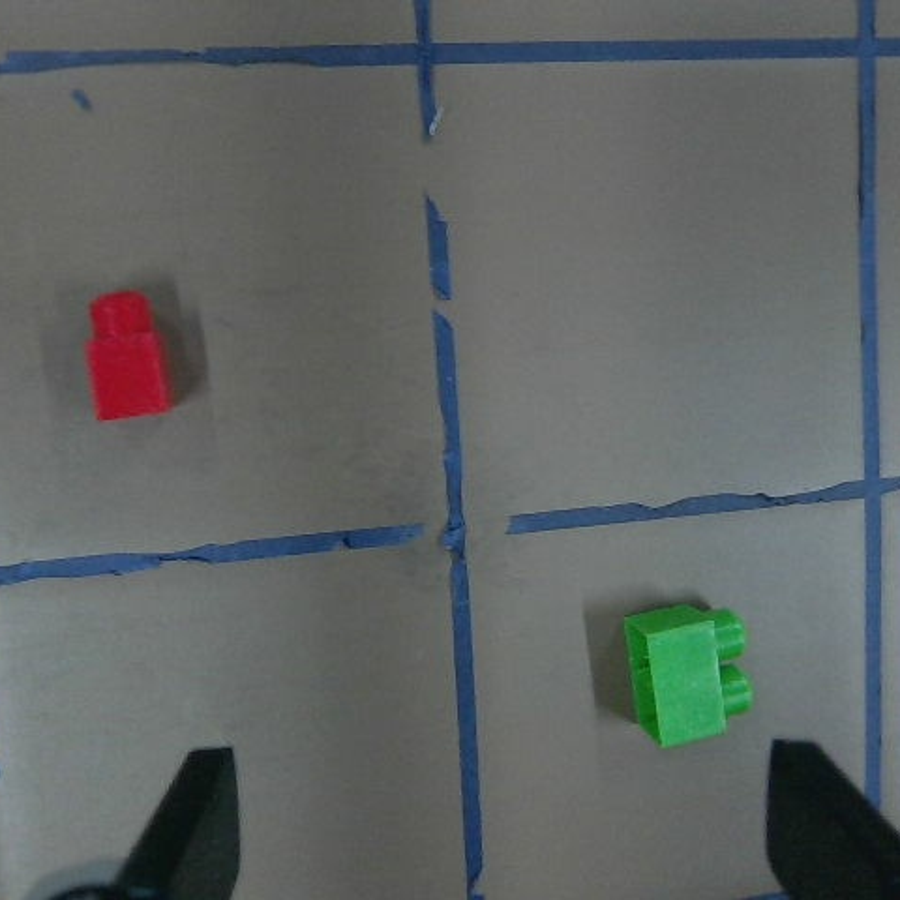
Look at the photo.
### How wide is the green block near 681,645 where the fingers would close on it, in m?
The width across the green block near 681,645 works out to 0.056 meters.

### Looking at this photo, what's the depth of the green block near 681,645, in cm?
The camera sees the green block near 681,645 at a depth of 44.5 centimeters.

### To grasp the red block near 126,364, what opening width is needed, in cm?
The red block near 126,364 has a width of 3.2 centimeters.

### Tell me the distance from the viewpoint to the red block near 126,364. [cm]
From where the picture was taken, the red block near 126,364 is about 39.1 centimeters away.

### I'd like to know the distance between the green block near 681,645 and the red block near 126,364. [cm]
In the real scene, the green block near 681,645 and the red block near 126,364 are separated by 30.4 centimeters, point to point.

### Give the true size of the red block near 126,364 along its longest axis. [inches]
The overall length of the red block near 126,364 works out to 2.2 inches.

